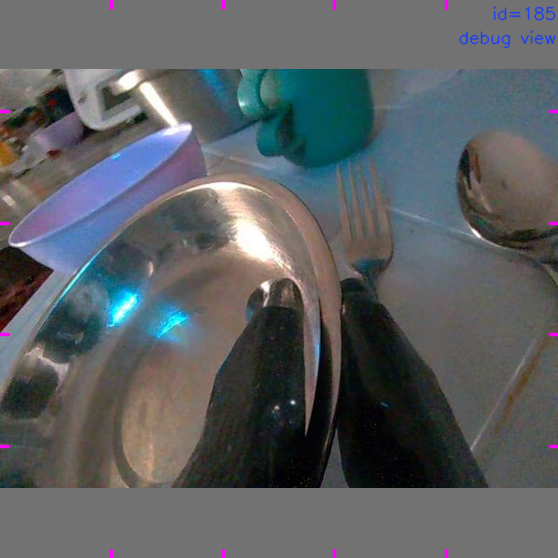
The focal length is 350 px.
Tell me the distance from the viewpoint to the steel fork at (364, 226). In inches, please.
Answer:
6.8
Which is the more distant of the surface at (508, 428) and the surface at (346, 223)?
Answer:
surface at (346, 223)
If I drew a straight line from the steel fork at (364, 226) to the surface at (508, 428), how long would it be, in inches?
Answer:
4.1
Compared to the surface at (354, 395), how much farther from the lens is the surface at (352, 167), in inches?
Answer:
6.2
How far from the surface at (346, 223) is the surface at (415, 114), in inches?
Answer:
4.6
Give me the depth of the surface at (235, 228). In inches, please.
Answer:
5.9
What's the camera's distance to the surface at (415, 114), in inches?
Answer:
9.4
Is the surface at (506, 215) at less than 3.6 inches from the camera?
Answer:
Nope
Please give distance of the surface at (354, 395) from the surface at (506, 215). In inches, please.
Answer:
3.9
